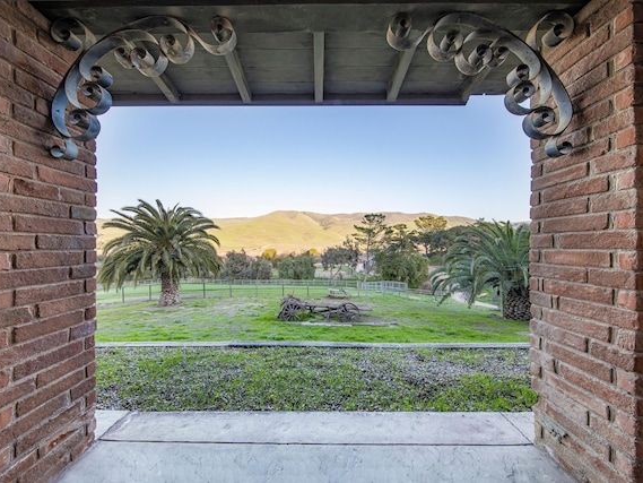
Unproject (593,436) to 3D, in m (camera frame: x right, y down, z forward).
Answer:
(1.04, 0.74, 1.17)

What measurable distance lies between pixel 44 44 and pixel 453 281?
24.8 ft

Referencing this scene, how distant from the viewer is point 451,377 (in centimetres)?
303

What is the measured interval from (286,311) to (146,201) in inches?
211

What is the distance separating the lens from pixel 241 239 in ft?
78.5

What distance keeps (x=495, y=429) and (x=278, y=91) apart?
2.49 m

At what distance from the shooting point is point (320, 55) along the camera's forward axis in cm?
160

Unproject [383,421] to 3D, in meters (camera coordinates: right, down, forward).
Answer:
(0.37, 1.07, 1.82)

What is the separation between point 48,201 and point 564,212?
220 centimetres

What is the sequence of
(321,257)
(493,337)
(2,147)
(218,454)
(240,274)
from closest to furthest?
(2,147), (218,454), (493,337), (240,274), (321,257)

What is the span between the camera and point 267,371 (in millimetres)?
3189

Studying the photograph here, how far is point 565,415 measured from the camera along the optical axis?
4.31 feet

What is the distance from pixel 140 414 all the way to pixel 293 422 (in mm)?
976

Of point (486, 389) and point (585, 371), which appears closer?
point (585, 371)

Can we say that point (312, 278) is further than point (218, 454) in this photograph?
Yes

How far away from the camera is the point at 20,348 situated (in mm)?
1128

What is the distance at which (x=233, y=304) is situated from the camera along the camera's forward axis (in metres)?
9.57

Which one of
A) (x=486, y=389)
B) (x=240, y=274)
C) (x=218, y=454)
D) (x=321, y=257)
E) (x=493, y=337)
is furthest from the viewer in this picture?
(x=321, y=257)

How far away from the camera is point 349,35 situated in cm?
154

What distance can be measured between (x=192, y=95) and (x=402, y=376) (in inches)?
122

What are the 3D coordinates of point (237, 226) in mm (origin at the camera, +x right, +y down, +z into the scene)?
(-7427, -1274, 27036)

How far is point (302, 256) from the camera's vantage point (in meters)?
18.0

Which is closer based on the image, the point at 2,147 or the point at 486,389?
the point at 2,147
